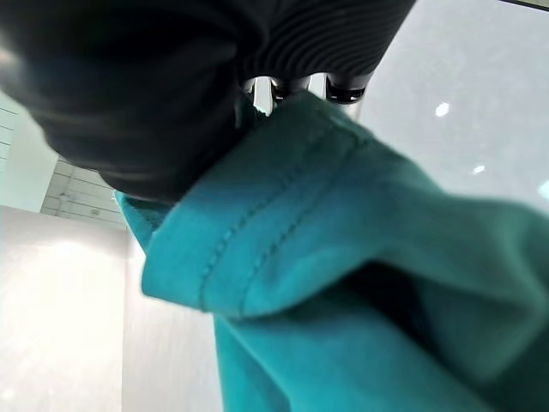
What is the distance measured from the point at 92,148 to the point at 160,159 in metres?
0.01

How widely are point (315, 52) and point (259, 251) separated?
59 millimetres

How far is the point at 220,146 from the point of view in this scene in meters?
0.07

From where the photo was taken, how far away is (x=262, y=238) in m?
0.06

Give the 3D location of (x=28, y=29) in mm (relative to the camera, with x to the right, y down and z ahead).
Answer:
(-36, -29, 41)

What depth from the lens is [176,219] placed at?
0.07 metres

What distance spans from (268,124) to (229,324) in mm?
52

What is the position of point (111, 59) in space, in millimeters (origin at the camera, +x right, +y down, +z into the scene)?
(-25, -27, 46)

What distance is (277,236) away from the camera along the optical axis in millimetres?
60

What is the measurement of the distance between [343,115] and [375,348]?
0.06 meters

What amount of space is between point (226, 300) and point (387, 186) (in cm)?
4.4

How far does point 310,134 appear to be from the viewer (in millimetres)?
69

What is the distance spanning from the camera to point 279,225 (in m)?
0.06

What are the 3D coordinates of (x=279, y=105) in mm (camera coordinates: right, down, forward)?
(5, -32, 75)

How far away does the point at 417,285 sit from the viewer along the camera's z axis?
2.38 inches

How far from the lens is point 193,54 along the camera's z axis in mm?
50

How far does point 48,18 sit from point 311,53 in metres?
0.06

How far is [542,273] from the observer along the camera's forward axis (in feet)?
0.18
